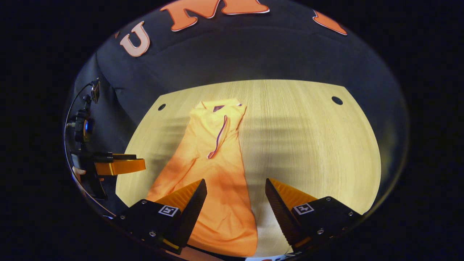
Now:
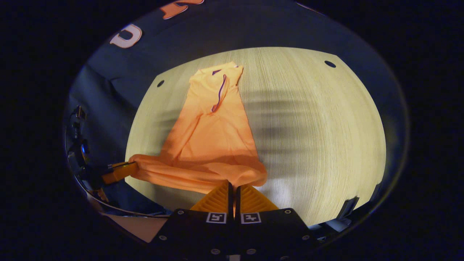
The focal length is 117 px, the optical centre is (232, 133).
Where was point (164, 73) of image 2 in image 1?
[166, 95]
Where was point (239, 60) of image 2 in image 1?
[243, 92]
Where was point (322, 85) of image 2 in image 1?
[327, 129]
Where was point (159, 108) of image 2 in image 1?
[156, 137]
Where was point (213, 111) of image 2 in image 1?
[209, 157]
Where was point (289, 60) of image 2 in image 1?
[295, 98]
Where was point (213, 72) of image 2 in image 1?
[215, 108]
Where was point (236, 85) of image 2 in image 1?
[236, 129]
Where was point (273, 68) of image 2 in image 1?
[277, 109]
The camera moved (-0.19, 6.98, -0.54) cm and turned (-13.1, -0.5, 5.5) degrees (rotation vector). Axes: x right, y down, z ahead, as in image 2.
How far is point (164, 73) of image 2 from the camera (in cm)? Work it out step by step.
In image 1: (166, 95)
Lens distortion: too large to triangulate
Depth by eye ≈ 54.6 cm
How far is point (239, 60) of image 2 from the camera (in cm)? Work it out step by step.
In image 1: (243, 92)
Lens distortion: too large to triangulate
Depth by eye ≈ 38.1 cm
